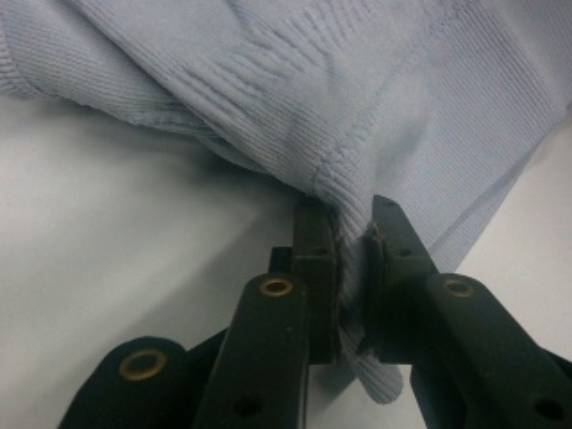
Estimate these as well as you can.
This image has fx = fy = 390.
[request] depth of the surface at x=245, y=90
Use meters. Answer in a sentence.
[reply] The surface at x=245, y=90 lies at roughly 0.090 meters from the camera.
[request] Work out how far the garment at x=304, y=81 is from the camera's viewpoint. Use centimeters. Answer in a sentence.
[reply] From the lens, the garment at x=304, y=81 is about 9.1 centimeters away.
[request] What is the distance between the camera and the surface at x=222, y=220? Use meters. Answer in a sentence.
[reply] In camera coordinates, the surface at x=222, y=220 has a depth of 0.122 meters.
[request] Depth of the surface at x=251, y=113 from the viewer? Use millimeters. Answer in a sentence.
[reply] From the lens, the surface at x=251, y=113 is about 90 millimeters away.
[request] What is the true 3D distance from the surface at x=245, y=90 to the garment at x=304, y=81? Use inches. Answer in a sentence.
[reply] Measured point to point, the surface at x=245, y=90 and the garment at x=304, y=81 are 0.6 inches apart.
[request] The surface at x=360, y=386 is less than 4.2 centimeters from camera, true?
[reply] Nope
